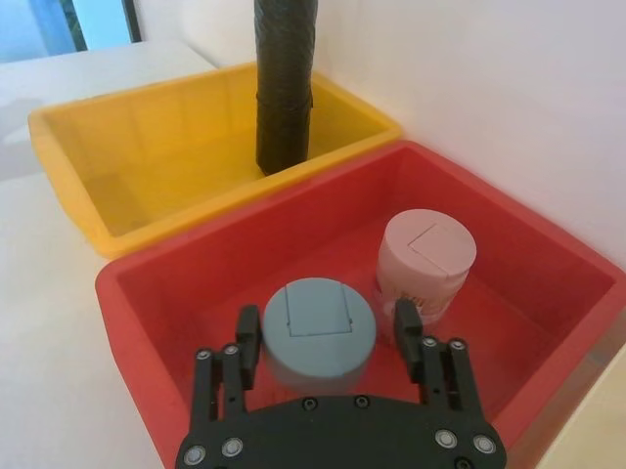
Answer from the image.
[request] In terms of depth, which comes first from the camera: the spot at (87, 145) or the spot at (262, 386)?
[reply] spot at (262, 386)
[request] How far away from the viewer does the spot at (340, 207) sit, in inches? Just the number.
[reply] 11.1
[request] Tell me how far into the scene the spot at (149, 407) sits, measured from the camera. Report lengths in inches. Just the number.
[reply] 5.8
[request] Give the depth of the spot at (420, 373) relative to the camera. Report lengths in inches. Just the number.
[reply] 5.7
